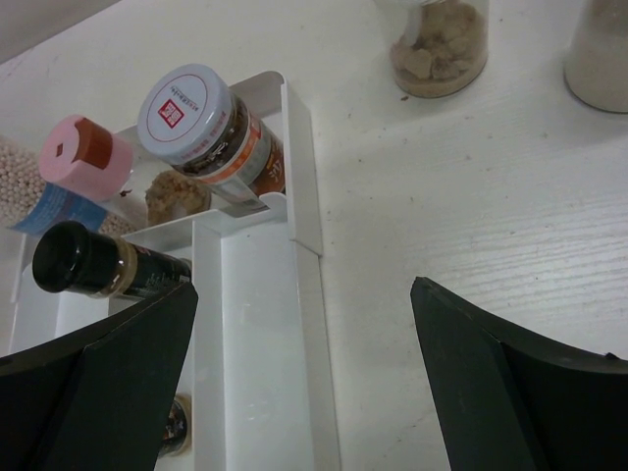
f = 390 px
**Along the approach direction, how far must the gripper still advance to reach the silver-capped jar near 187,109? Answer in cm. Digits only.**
11.6

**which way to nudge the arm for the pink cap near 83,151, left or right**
left

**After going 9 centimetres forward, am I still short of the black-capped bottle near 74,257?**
no

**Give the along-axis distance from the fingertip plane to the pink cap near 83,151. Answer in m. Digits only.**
0.106

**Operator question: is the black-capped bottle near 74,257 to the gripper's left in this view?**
yes

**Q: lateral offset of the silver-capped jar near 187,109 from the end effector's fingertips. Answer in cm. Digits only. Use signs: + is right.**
-6.7

